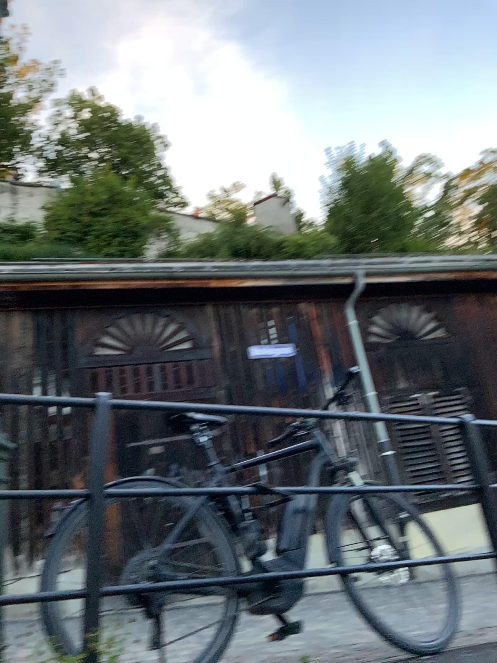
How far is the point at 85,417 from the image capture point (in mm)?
1920

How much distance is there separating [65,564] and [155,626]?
36cm

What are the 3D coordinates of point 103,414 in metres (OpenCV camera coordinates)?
(-0.51, 0.32, 1.97)

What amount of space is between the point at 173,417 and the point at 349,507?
2.77ft

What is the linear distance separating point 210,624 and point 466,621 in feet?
4.11

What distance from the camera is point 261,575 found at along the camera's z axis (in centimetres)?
208

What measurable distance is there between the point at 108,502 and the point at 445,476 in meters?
1.60

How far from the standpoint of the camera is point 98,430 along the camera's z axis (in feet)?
6.34

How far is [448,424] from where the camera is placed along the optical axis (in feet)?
9.22

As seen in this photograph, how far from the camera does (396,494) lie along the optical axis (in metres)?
2.38

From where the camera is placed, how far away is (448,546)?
8.52 ft

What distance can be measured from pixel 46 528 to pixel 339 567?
3.84ft

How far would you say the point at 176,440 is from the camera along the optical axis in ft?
7.99

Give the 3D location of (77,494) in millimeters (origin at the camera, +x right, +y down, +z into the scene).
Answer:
(-555, 556, 1803)

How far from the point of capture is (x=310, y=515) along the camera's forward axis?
7.56 ft

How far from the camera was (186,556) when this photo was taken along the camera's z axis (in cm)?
202

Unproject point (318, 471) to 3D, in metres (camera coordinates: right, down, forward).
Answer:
(0.33, 0.67, 2.53)
